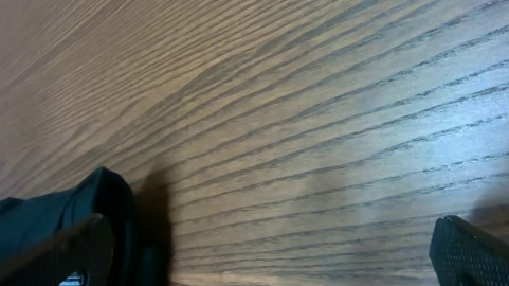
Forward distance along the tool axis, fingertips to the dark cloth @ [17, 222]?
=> I'd say 104 mm.
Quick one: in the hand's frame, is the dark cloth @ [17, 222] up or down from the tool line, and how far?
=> Shift 96 mm down.
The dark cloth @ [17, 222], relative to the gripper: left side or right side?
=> Hmm, left.
